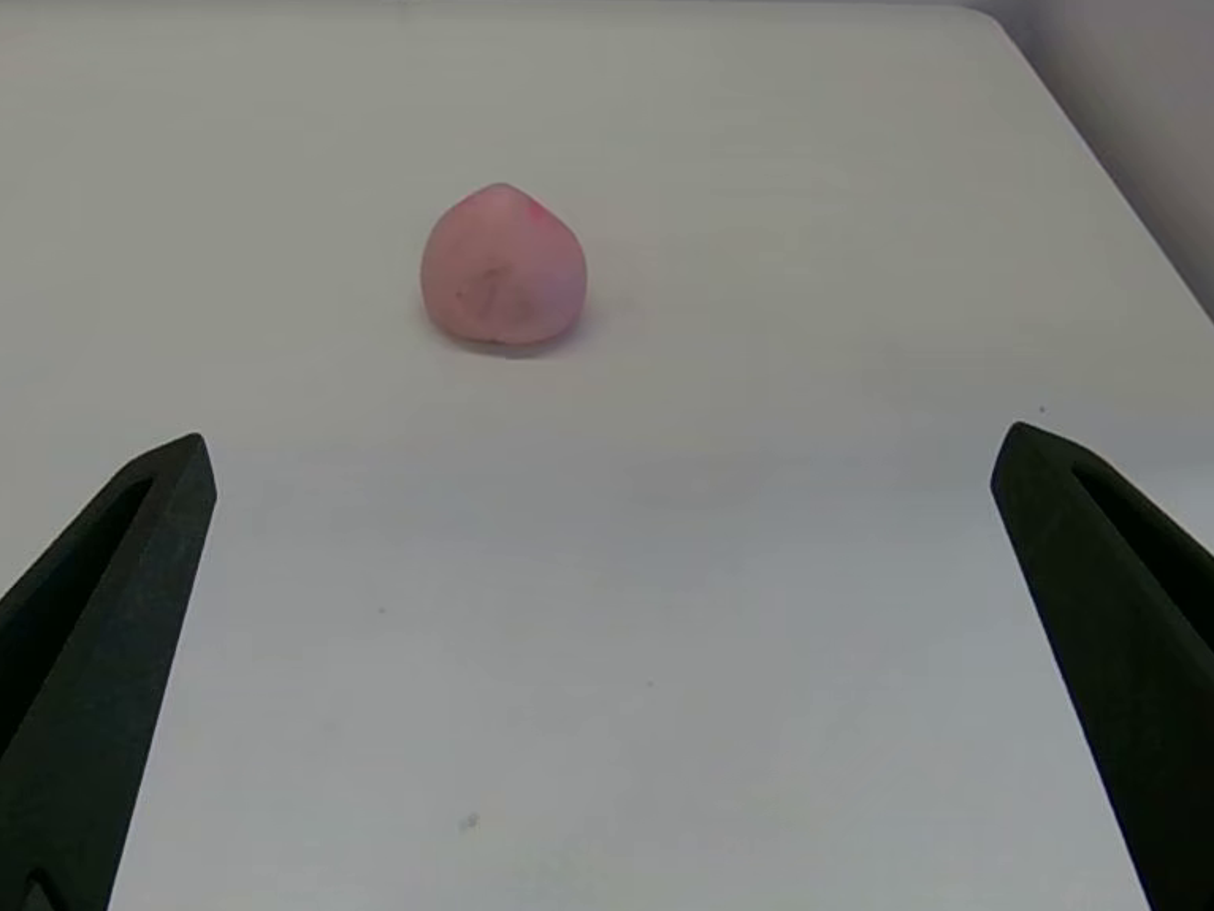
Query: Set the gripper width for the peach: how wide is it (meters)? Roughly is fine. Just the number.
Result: 0.06
